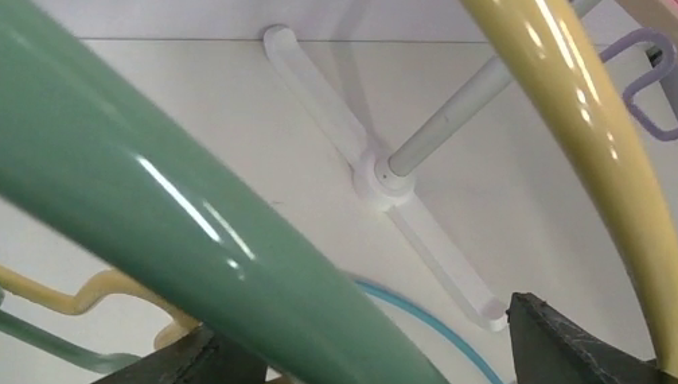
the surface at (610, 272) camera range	662mm
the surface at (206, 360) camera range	100mm
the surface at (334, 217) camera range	558mm
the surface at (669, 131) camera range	800mm
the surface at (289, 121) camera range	584mm
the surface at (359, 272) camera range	545mm
